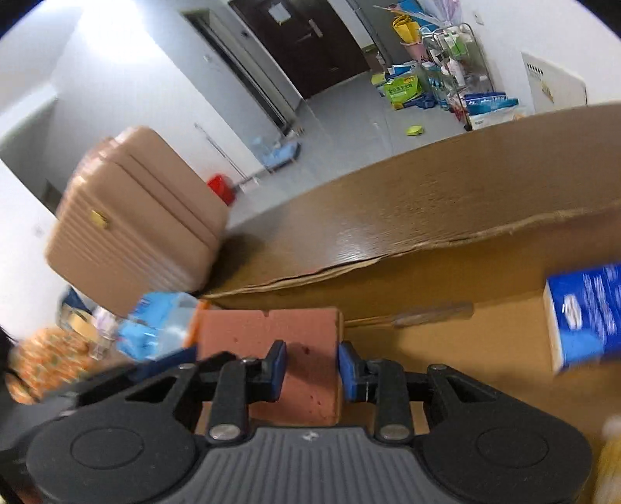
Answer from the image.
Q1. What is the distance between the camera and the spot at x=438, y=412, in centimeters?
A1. ~6.8 centimeters.

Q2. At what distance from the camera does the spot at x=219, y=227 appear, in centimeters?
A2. ~39.5 centimeters.

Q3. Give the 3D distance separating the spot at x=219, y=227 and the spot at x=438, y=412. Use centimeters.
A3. ~38.4 centimeters.

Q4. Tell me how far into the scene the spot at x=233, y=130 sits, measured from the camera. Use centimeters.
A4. ~227.5 centimeters.

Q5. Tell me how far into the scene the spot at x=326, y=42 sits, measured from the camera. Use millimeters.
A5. ~3062 millimeters.

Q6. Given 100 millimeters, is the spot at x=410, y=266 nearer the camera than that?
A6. No.

